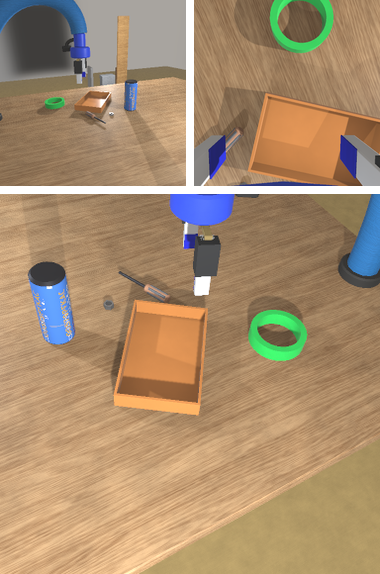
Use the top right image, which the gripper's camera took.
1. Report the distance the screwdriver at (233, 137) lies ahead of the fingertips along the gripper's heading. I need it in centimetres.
11.9 cm
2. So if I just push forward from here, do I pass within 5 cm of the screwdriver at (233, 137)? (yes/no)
no
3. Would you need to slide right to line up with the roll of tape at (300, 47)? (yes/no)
yes
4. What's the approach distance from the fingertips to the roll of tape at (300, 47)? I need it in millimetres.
117 mm
